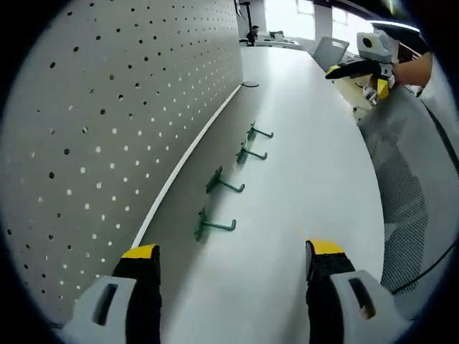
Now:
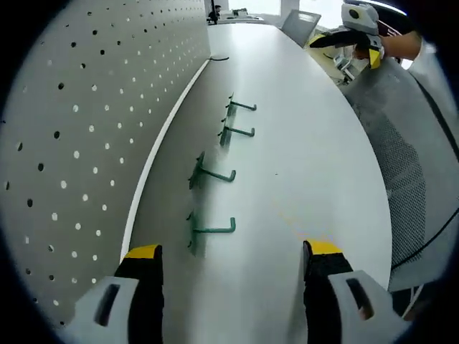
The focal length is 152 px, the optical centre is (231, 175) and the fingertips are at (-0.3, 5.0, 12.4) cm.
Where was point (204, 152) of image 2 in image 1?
[222, 167]
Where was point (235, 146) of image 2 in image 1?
[249, 166]
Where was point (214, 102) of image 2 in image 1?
[237, 127]
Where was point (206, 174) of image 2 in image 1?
[221, 184]
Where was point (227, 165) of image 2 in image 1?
[239, 180]
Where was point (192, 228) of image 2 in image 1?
[201, 221]
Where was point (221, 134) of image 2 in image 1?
[239, 154]
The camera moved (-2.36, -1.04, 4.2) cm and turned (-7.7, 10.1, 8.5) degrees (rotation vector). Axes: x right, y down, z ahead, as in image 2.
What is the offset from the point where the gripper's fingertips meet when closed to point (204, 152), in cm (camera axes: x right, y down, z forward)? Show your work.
In image 1: (222, 167)
Lens distortion: too large to triangulate
Depth ~ 17.3 cm
Right of the camera = (x - centre x) * depth / focal length = (204 - 231) * 17.3 / 152 = -3.1 cm
Down from the camera = (y - centre y) * depth / focal length = (152 - 175) * 17.3 / 152 = -2.6 cm
Offset = (right, down, depth) - fingertips = (-3.1, -2.6, 17.3) - (-0.3, 5.0, 12.4) = (-2.8, -7.6, 4.9) cm
Would closing now pinch that exact spot? no
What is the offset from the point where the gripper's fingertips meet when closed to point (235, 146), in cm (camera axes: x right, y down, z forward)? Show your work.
In image 1: (249, 166)
Lens distortion: small
Without the rotation = (249, 166) rotated by (7.7, -10.1, -8.5) degrees = (219, 145)
Parallax in x = 219 - 235 = -16 px
Pixels from centre = 219 - 231 = -12 px
Depth = (focal length * move right - pixels from centre * move ahead) / parallax = (152 * (-2.36) - (-12) * 4.2) / (-16) = (-358.72 - (-50.4)) / (-16) = -308.32 / (-16) = 19.3 cm
Right of the camera = (x - centre x) * depth / focal length = (235 - 231) * 19.3 / 152 = 0.5 cm
Down from the camera = (y - centre y) * depth / focal length = (146 - 175) * 19.3 / 152 = -3.7 cm
Offset = (right, down, depth) - fingertips = (0.5, -3.7, 19.3) - (-0.3, 5.0, 12.4) = (0.8, -8.7, 6.9) cm
Would closing now pinch that exact spot? no
